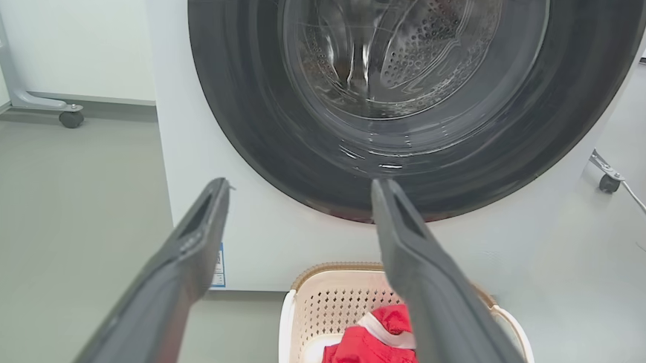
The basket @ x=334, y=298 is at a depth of 57 centimeters.
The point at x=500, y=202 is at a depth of 56 centimeters.
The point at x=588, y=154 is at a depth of 53 centimeters.
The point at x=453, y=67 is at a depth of 48 centimeters.
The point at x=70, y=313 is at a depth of 59 centimeters.
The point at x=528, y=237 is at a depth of 62 centimeters.
